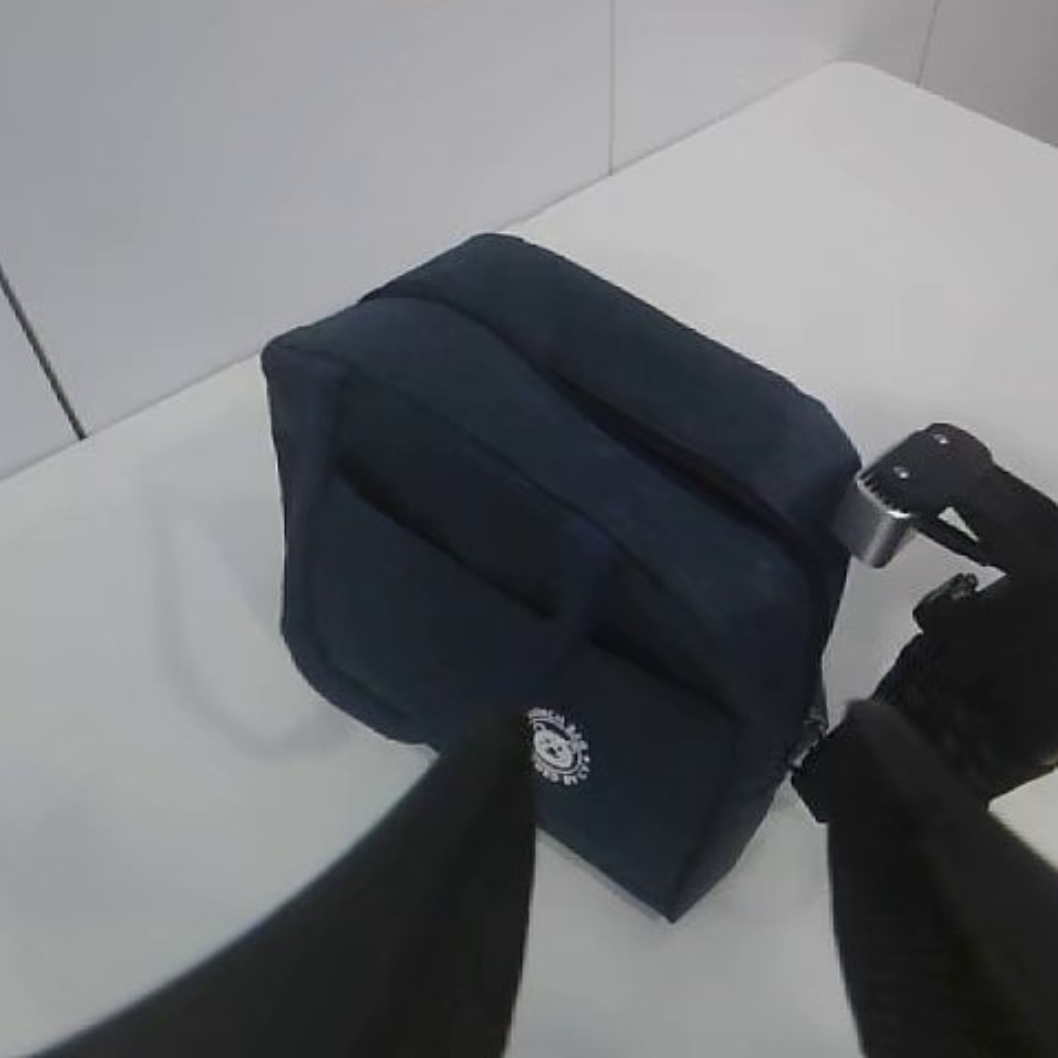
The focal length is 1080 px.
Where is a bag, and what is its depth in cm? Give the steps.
Pixel: (554, 483)
Opposite edges: (263, 350), (817, 708)
Span in the image = √((817 − 263)² + (708 − 350)²) = 660 px
Physical span ≈ 21.7 cm
Depth = focal length × physical span / span in the image = 1080 × 21.7 / 660 = 35.5 cm
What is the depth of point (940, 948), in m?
0.080
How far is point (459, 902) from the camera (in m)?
0.084
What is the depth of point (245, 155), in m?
0.535
